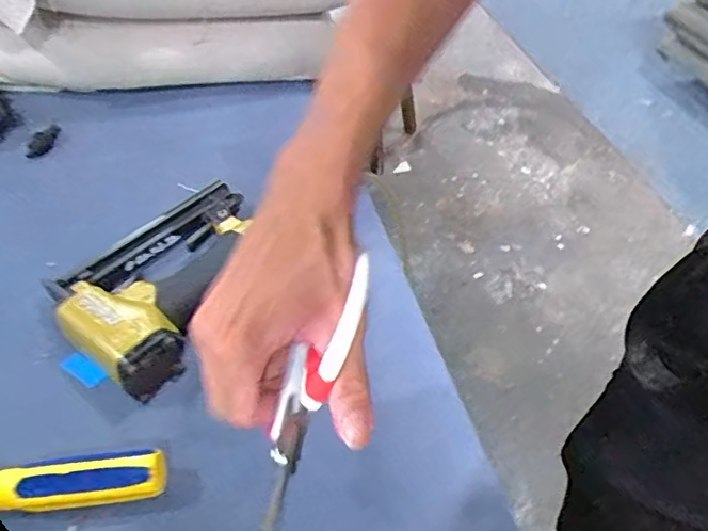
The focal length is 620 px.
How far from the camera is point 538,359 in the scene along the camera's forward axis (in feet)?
4.625

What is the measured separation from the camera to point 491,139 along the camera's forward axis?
201.5cm

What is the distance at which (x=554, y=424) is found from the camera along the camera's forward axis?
127.6 cm

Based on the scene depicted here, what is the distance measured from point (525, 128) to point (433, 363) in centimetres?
171.8

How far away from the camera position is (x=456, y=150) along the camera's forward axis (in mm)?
1948

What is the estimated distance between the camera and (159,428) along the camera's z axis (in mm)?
437

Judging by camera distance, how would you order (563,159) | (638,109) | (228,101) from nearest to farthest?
1. (228,101)
2. (563,159)
3. (638,109)

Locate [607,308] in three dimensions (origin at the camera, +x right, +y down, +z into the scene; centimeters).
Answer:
(61.4, 10.5, 149.7)

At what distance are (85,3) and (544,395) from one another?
1111 mm

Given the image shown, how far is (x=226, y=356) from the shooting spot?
0.299m

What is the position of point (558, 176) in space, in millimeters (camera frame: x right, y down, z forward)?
(618, -269, 1870)

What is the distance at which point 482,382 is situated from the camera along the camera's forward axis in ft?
4.518

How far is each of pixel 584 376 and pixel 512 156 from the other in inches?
32.75

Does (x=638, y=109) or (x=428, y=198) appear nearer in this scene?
(x=428, y=198)

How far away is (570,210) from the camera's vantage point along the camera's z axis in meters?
1.759

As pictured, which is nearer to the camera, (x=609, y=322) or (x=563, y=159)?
(x=609, y=322)

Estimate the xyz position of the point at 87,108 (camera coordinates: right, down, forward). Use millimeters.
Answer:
(-305, -180, 721)

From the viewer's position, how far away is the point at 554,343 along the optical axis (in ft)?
4.703

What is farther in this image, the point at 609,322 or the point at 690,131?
the point at 690,131

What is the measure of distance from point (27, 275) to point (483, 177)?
1.450 meters

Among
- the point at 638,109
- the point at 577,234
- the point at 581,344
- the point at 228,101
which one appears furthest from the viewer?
the point at 638,109

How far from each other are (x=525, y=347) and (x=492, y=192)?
56.3 cm

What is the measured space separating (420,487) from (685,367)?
185 mm
